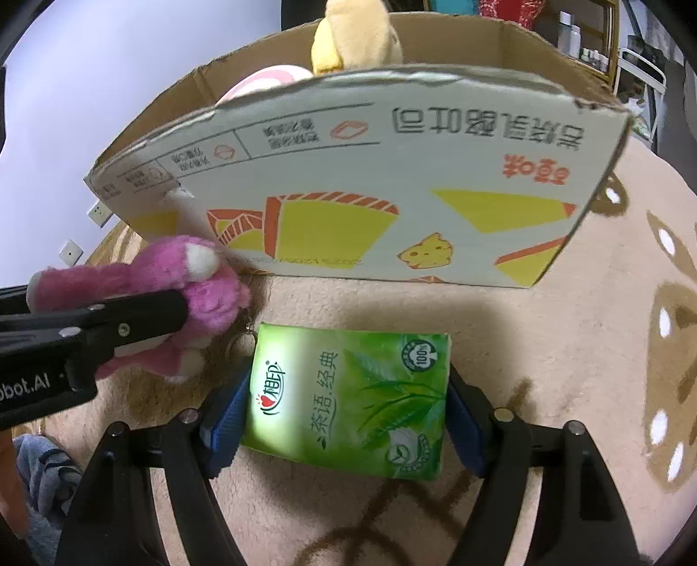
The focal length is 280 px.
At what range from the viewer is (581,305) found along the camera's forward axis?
0.366 ft

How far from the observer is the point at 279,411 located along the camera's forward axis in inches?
3.29

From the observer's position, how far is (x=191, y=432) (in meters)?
0.062

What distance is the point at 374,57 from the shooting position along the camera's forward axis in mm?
90

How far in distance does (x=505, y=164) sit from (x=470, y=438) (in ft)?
0.267

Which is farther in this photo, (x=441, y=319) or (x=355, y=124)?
(x=441, y=319)

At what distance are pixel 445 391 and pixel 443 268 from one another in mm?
61

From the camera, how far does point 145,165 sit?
0.261 ft

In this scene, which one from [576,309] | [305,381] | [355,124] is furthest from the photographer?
[576,309]

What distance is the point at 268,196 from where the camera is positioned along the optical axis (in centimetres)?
9.5

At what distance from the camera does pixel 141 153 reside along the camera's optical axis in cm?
7.4

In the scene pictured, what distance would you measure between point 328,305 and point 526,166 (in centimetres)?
11.1

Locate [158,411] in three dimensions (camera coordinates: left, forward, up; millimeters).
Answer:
(116, 125, -78)

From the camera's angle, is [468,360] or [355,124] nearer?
[355,124]

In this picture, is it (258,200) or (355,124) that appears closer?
(355,124)

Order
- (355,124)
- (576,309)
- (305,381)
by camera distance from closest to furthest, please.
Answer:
(355,124)
(305,381)
(576,309)

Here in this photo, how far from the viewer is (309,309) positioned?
0.472 ft

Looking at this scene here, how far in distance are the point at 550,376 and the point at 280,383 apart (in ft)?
0.399

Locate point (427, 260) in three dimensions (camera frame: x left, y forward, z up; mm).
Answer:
(-35, 118, 10)

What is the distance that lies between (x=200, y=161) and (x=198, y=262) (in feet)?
0.134

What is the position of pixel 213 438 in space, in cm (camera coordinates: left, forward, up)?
(3.9, 6.3, -4.5)

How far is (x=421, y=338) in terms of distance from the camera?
0.086 m

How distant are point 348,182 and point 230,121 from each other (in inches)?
1.65
